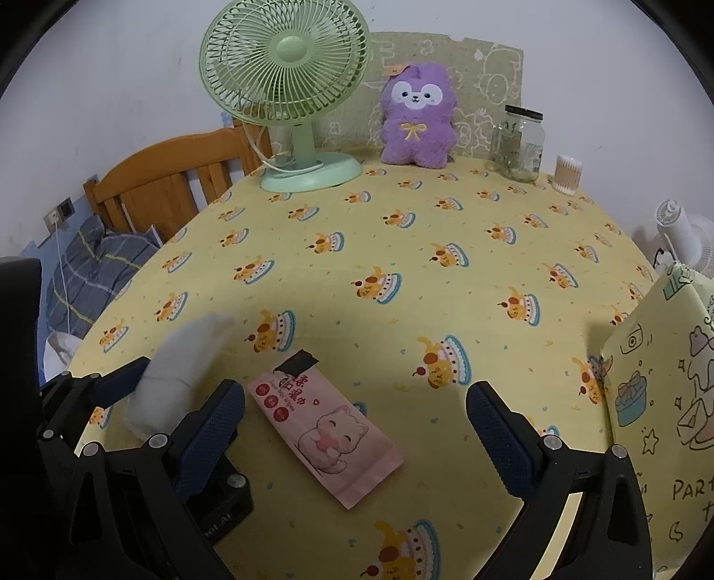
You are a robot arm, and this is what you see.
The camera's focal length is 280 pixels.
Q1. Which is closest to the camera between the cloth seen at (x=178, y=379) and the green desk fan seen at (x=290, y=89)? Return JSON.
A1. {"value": "cloth"}

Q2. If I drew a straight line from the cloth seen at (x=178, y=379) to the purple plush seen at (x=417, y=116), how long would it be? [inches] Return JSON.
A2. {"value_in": 18.7}

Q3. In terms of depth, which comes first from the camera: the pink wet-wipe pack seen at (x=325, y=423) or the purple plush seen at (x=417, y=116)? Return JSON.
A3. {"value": "pink wet-wipe pack"}

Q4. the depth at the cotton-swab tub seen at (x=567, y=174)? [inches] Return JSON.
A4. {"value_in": 13.6}

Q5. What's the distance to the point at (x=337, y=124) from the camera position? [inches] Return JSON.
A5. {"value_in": 19.5}

